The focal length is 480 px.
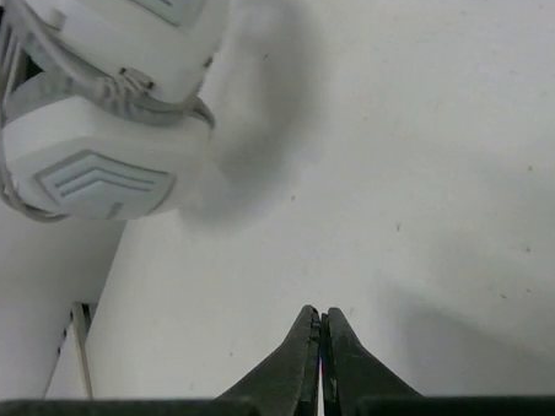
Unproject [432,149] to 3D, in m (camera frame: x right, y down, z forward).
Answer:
(0.065, -0.024, 0.197)

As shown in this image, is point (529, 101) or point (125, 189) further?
point (125, 189)

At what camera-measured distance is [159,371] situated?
1.259ft

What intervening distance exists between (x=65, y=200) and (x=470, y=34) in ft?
0.660

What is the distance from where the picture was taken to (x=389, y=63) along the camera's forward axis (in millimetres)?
234

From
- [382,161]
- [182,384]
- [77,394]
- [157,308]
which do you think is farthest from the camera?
[77,394]

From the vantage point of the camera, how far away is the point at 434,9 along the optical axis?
216 millimetres

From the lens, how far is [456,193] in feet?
0.594

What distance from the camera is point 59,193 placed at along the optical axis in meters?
0.243

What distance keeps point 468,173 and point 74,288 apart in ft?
1.979

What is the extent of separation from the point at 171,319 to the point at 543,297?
11.96 inches

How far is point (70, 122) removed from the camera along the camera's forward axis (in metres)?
0.217

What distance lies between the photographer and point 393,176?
0.213 meters

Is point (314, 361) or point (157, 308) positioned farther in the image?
point (157, 308)

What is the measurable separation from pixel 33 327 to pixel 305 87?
0.549 meters

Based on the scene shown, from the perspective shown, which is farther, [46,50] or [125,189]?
[125,189]

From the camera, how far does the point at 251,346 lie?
279 millimetres

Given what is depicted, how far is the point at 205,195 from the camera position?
38.6 cm

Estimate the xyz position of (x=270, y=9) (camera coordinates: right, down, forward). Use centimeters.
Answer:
(-0.4, -14.5, 36.4)

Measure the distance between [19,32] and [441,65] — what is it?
0.568 ft

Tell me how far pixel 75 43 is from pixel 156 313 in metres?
0.269

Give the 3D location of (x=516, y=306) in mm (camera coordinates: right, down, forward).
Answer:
(78, 32, 149)

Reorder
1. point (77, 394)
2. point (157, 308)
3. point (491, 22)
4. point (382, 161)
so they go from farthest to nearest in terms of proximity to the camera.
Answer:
point (77, 394)
point (157, 308)
point (382, 161)
point (491, 22)
